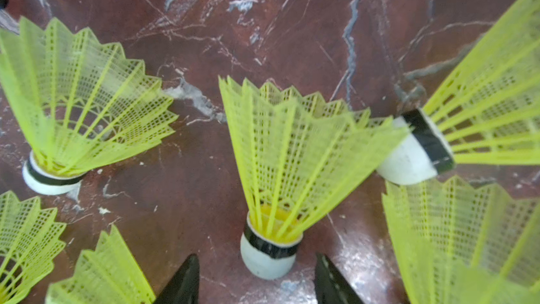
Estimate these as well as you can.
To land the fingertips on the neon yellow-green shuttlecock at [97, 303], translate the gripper 6 centimetres to the left, 1 centimetre down and 1 centimetre back.
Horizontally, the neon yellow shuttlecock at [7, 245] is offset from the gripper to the left.
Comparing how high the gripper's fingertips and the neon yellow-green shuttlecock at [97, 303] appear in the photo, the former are higher.
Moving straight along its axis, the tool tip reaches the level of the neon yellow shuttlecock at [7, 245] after 3 centimetres.
